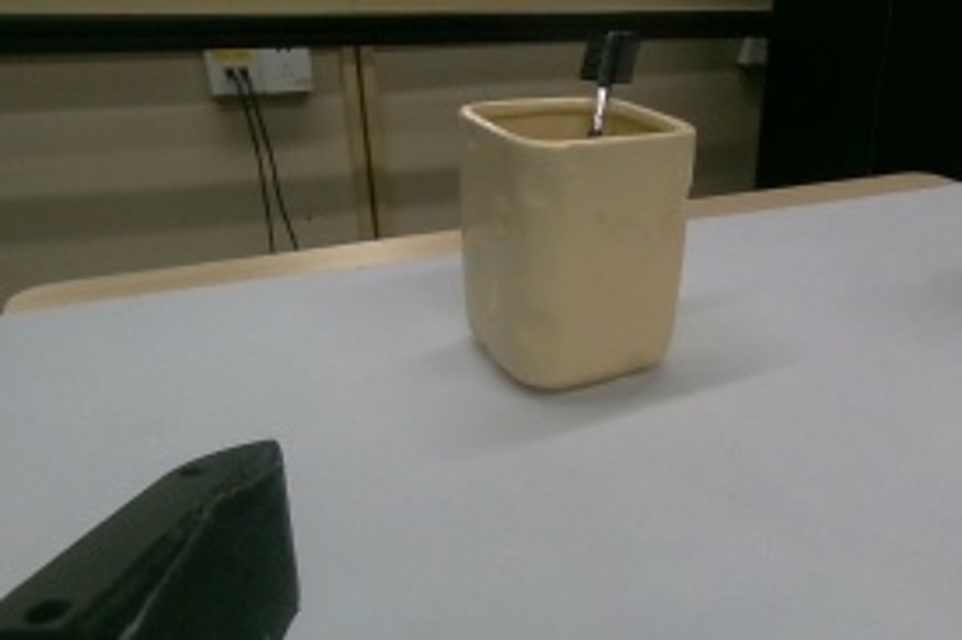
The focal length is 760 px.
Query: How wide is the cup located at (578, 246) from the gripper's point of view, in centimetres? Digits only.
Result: 9.7
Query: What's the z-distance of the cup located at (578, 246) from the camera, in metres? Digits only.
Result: 0.297
